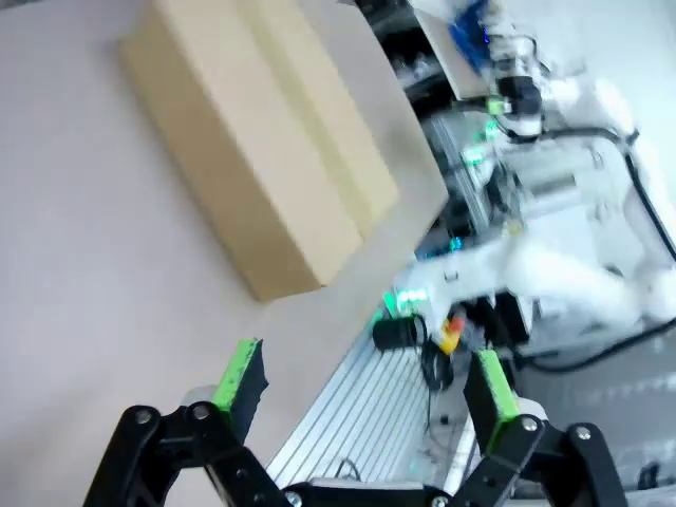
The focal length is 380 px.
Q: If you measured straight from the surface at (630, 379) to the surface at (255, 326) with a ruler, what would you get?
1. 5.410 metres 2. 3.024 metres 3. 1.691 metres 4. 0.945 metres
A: 2.
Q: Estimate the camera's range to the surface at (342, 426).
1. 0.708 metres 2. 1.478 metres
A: 1.
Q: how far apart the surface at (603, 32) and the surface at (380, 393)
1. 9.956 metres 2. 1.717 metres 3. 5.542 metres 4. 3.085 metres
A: 4.
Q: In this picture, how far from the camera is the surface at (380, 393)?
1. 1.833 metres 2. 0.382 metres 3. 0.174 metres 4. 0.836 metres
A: 4.
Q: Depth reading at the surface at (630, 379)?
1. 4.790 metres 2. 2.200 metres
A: 2.
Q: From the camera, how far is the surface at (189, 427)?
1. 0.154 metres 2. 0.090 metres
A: 2.
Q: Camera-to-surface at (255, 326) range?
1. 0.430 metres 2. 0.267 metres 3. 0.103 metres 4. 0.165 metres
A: 1.
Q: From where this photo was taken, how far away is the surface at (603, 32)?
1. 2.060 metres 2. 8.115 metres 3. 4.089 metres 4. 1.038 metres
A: 1.
